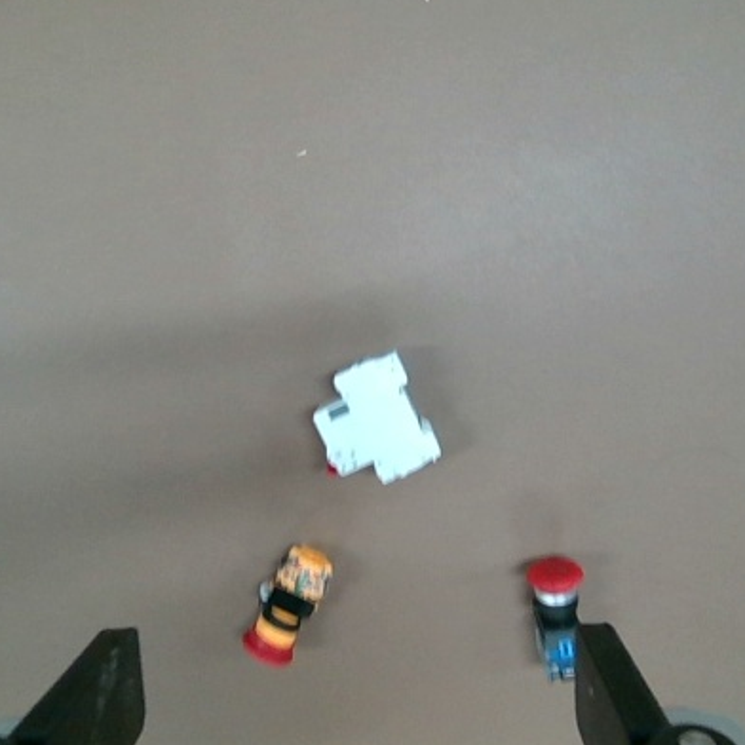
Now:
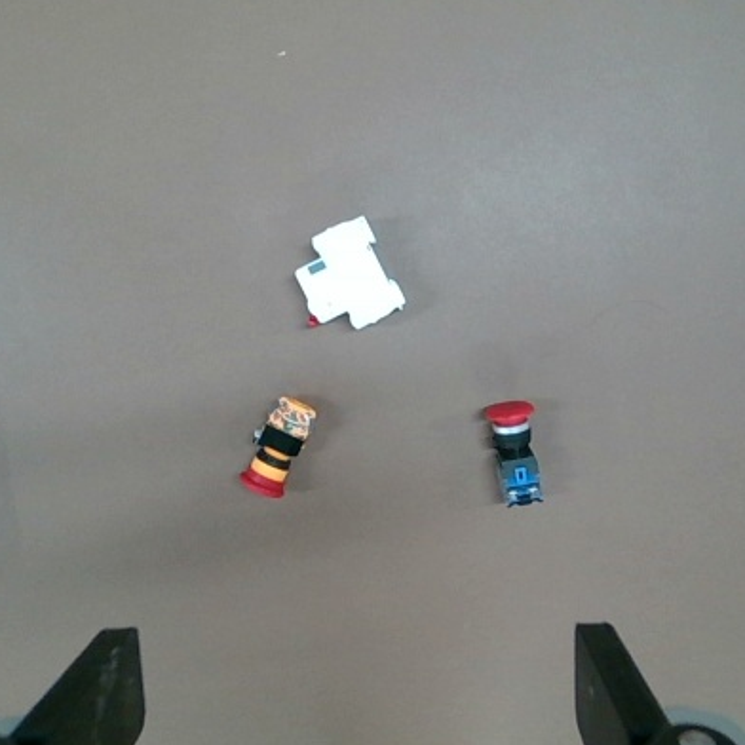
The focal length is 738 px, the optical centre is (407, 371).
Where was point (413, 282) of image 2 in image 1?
[448, 421]
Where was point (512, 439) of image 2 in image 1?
[556, 610]
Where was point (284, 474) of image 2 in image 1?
[292, 638]
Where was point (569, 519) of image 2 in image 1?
hidden
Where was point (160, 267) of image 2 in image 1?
[153, 394]
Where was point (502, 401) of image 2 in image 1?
[545, 557]
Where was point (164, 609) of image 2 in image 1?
out of view
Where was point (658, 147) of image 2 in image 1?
[736, 274]
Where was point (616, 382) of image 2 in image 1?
[675, 537]
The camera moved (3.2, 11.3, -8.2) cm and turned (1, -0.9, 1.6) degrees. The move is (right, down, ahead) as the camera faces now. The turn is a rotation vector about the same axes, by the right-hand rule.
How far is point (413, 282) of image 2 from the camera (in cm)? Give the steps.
In image 1: (448, 421)
Lens distortion: small
Corrected for the turn = (448, 421) rotated by (-1, 0.9, -1.6) degrees = (461, 433)
Parallax in y = 433 - 282 = 151 px
Pixels from centre = 433 - 371 = 62 px
Depth = (focal length × move down - pixels from centre × move ahead) / parallax = (738 × 11.3 - 62 × (-8.2)) / 151 = (8339.4 - (-508.4)) / 151 = 8847.8 / 151 = 58.6 cm
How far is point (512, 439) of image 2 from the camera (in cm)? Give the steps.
In image 1: (556, 610)
Lens distortion: small
Corrected for the turn = (556, 610) rotated by (-1, 0.9, -1.6) degrees = (576, 621)
Parallax in y = 621 - 439 = 182 px
Pixels from centre = 621 - 371 = 250 px
Depth = (focal length × move down - pixels from centre × move ahead) / parallax = (738 × 11.3 - 250 × (-8.2)) / 182 = (8339.4 - (-2050)) / 182 = 10389.4 / 182 = 57.1 cm
